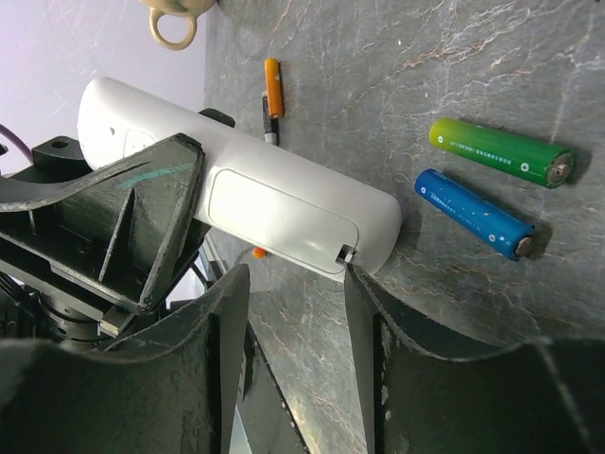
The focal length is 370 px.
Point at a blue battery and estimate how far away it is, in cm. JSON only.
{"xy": [494, 226], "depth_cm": 10.2}
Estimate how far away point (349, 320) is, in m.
0.14
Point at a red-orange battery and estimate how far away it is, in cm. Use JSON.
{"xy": [271, 65], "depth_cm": 26.4}
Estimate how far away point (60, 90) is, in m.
0.55
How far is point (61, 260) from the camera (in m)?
0.16
